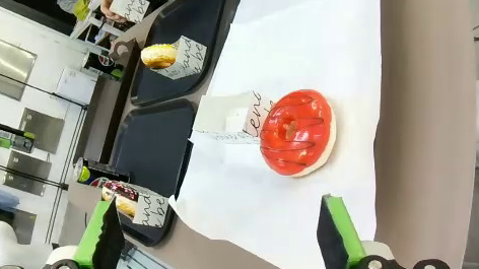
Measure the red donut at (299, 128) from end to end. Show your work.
True span ≈ 9.0 cm
Opposite edges: (297, 90), (297, 176)
Span in pixels = 176 - 90 = 86 px
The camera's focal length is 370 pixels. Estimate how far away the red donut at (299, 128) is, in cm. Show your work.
Depth = focal length * true span / span in pixels = 370 * 9.0 / 86 = 38.7 cm
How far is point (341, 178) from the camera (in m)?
0.318
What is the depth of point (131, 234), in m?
0.646
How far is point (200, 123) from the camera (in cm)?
49.4
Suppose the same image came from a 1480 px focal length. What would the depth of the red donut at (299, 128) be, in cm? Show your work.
Depth = focal length * true span / span in pixels = 1480 * 9.0 / 86 = 154.9 cm
